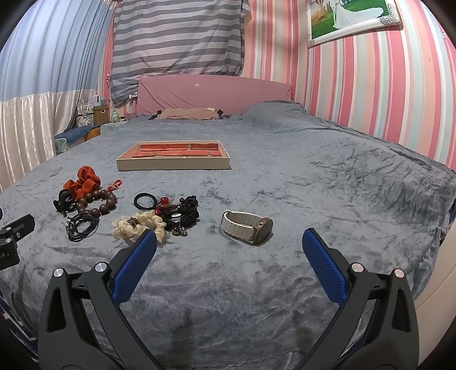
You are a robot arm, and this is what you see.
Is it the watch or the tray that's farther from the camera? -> It's the tray.
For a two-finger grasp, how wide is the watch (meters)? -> Best guess: 0.078 metres.
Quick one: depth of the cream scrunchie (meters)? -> Looks like 0.238 metres.
